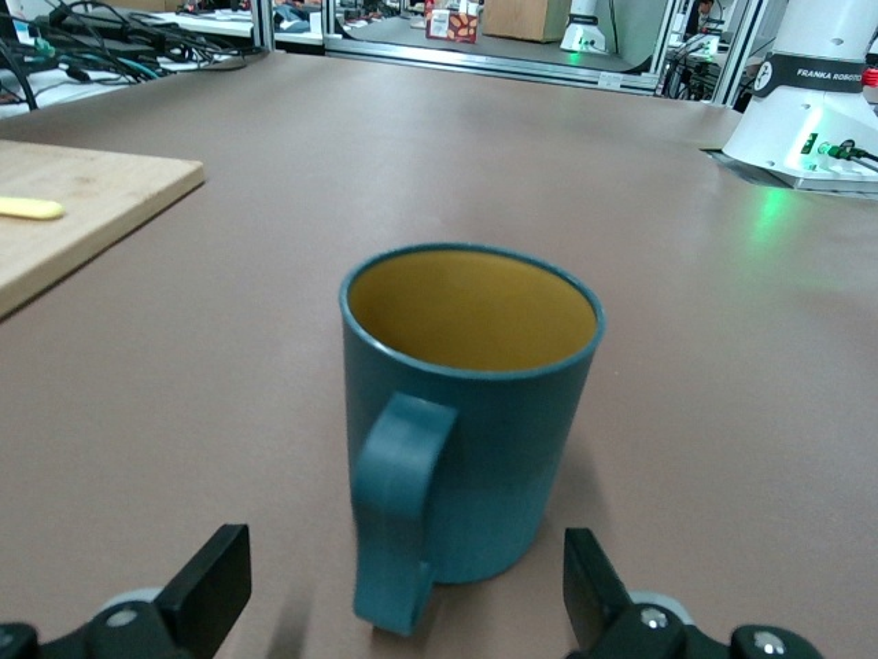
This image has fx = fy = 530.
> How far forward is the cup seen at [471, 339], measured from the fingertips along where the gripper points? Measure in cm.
5.1 cm
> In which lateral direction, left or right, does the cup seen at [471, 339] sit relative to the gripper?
right
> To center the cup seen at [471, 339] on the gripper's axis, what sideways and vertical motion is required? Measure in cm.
2.1 cm to the right, 5.6 cm up
